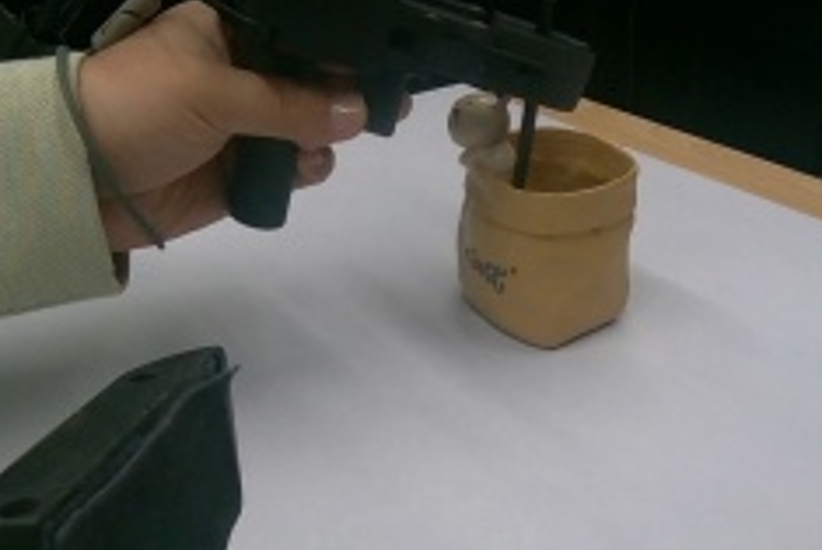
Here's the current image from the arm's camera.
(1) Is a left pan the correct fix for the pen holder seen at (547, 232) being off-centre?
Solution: no
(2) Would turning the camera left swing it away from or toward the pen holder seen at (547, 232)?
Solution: away from
